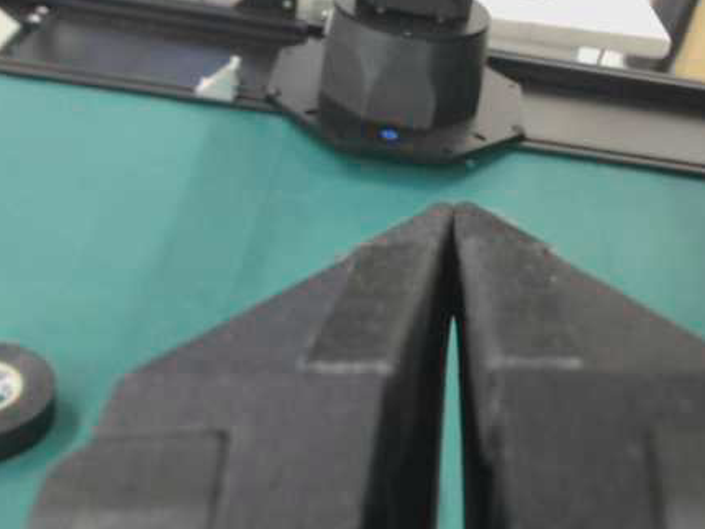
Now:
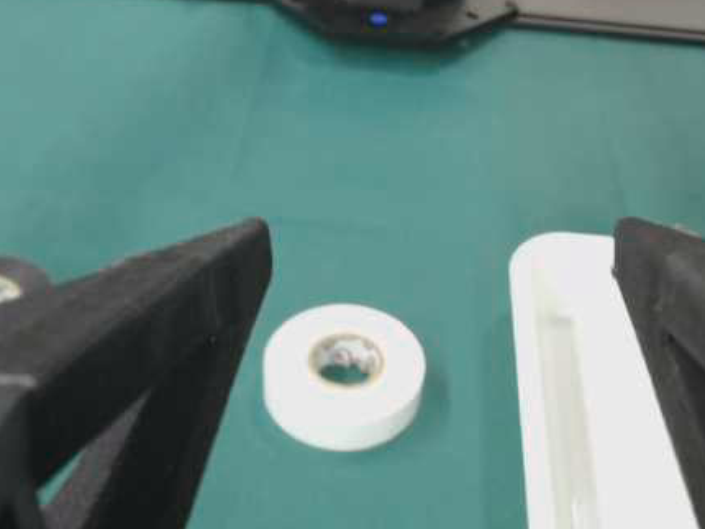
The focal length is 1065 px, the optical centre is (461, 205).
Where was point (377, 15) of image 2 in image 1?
[388, 131]
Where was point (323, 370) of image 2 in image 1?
hidden
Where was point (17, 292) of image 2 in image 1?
[18, 379]
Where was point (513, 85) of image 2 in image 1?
[518, 206]
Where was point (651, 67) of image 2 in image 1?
[652, 196]
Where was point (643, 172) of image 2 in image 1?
[643, 297]
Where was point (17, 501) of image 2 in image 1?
on the gripper
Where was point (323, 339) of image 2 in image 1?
hidden
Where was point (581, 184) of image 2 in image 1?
hidden
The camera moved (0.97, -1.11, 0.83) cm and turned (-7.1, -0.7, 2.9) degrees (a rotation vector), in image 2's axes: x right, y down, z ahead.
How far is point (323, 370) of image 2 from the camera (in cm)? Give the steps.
In image 1: hidden, so can't triangulate
Depth ≈ 50.7 cm
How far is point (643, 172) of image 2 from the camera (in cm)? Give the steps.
In image 1: (643, 297)
Lens distortion: small
Without the rotation = (643, 297) rotated by (7.1, 0.7, -2.9) degrees = (657, 155)
Disparity in y = 155 - 172 = -17 px
Pixels from centre = 155 - 205 = -50 px
Depth = (focal length * move down - pixels from centre * move ahead) / disparity = (1065 * (-1.11) - (-50) * 0.83) / (-17) = (-1182.15 - (-41.5)) / (-17) = -1140.65 / (-17) = 67.1 cm
